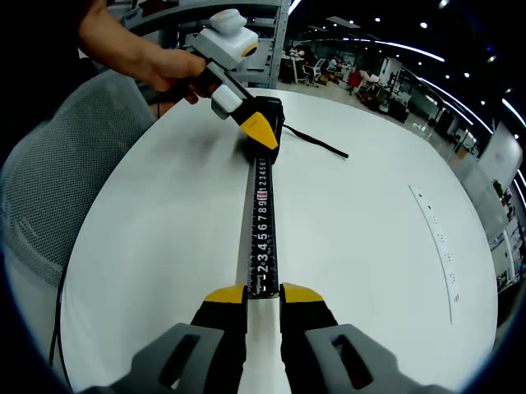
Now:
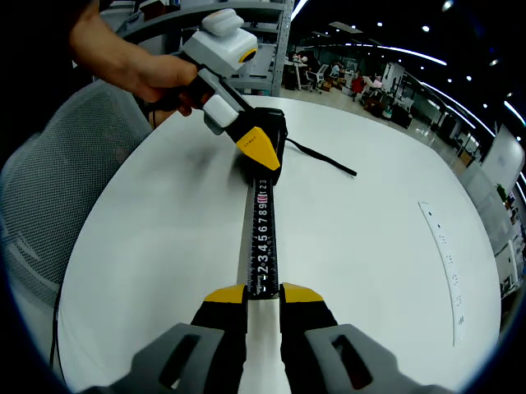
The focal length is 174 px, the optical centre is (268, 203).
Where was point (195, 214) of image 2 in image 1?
[201, 188]
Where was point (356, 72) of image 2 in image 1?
[353, 66]
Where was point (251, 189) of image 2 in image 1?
[252, 167]
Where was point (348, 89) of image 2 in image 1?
[345, 83]
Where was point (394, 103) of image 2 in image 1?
[391, 97]
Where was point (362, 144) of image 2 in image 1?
[355, 133]
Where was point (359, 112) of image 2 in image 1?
[356, 105]
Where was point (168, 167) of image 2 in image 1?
[174, 150]
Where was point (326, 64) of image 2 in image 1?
[323, 58]
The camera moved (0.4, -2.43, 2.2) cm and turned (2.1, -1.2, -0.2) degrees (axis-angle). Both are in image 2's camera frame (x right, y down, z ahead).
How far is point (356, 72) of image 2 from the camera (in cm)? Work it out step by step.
Same point in image 1: (353, 66)
Lens distortion: too large to triangulate
Depth ≈ 369.6 cm
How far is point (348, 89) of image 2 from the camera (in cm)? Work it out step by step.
Same point in image 1: (345, 83)
Lens distortion: too large to triangulate
Depth ≈ 389.2 cm
